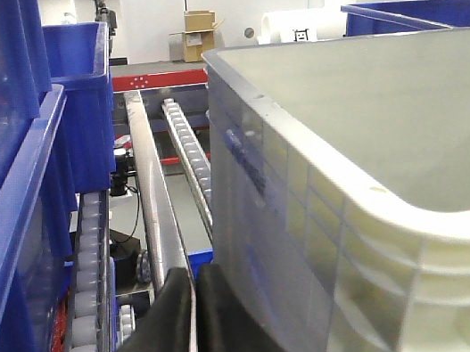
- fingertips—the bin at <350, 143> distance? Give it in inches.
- 13.5 inches
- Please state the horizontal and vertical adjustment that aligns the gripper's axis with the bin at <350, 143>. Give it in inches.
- right 6.2 inches, then down 1.7 inches
